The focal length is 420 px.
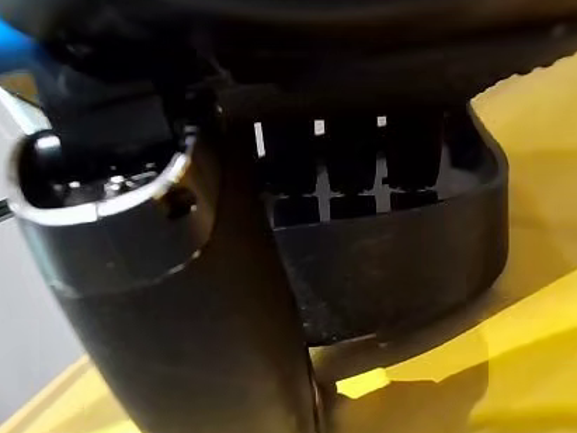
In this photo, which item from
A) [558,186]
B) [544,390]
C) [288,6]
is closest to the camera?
[288,6]

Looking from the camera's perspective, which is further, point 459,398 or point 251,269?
point 459,398

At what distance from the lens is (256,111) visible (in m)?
0.070

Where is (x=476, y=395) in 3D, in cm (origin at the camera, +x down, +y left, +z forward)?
(4.1, -4.3, 9.5)

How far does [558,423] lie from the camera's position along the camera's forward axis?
3.08 inches

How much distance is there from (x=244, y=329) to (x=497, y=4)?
53mm

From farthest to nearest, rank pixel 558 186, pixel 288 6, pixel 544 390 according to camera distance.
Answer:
pixel 558 186 > pixel 544 390 > pixel 288 6

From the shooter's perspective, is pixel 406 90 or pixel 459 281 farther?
pixel 459 281

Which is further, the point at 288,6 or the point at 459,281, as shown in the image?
the point at 459,281

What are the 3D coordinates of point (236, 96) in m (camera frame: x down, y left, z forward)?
(-0.018, 0.008, 0.064)

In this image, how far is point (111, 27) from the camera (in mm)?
50

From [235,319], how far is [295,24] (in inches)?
1.56

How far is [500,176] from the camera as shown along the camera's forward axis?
4.20 inches

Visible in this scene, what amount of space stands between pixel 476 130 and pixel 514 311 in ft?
0.164

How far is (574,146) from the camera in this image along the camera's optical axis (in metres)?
0.169

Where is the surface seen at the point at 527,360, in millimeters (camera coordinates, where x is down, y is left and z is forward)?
(33, -54, 94)

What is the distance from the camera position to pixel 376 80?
62 millimetres

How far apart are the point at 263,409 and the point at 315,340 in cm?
4.6

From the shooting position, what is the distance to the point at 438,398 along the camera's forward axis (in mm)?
100

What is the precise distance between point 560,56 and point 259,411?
0.070 meters

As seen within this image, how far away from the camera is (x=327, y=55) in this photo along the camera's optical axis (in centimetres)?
5.6

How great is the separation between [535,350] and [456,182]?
45 millimetres

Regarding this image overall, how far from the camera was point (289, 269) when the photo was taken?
10.6cm
